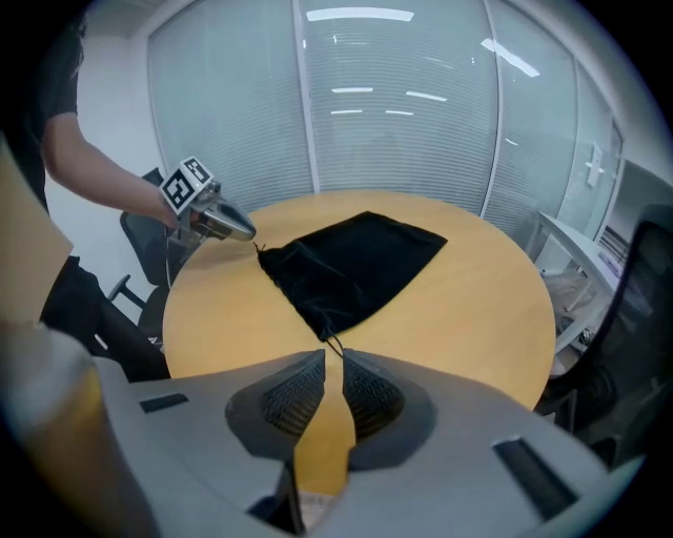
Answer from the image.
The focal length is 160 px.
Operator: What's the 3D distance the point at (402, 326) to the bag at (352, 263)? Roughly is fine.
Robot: roughly 13 cm
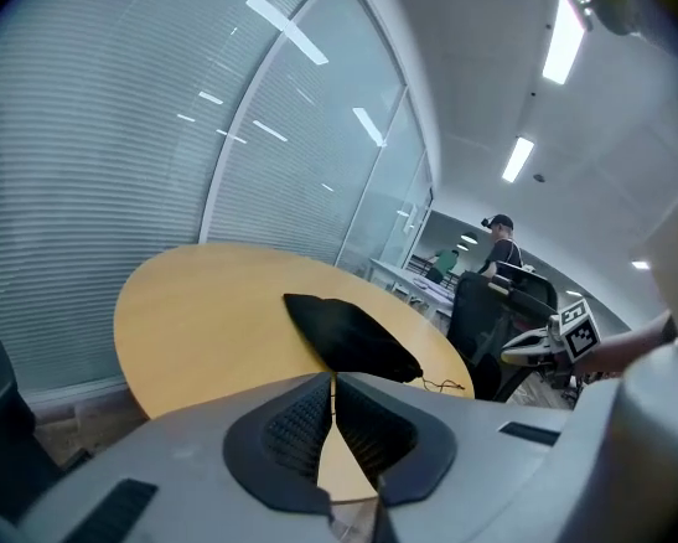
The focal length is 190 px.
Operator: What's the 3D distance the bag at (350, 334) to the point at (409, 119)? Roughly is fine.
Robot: roughly 215 cm
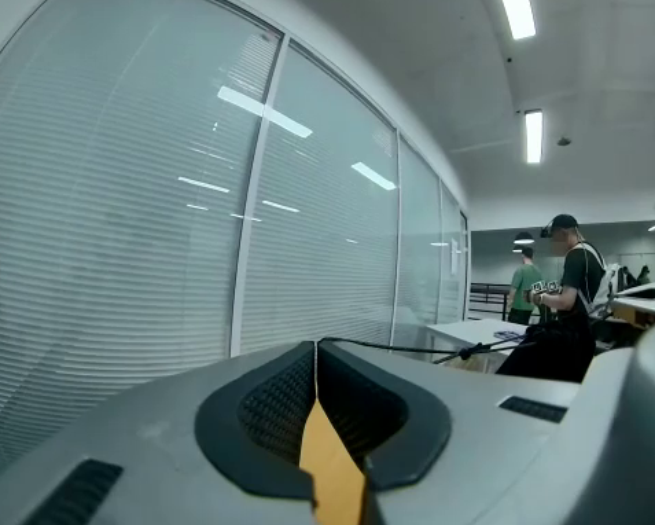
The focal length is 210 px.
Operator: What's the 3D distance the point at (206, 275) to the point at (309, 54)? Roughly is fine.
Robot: roughly 124 cm
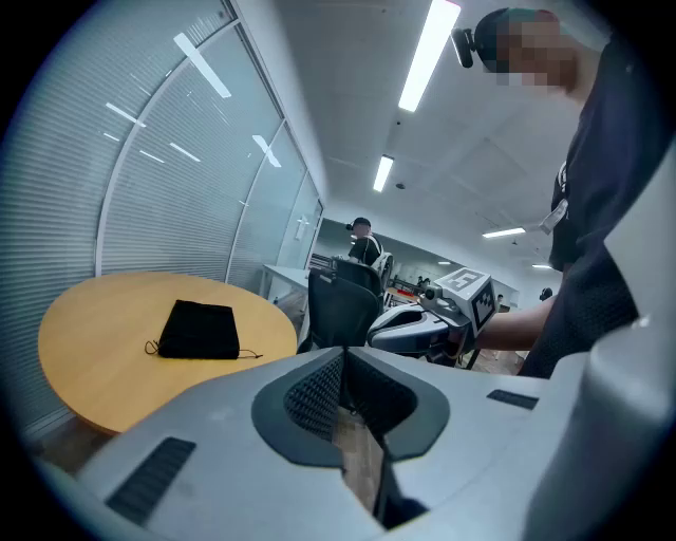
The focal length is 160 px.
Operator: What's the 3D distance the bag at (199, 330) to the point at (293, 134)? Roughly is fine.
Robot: roughly 215 cm
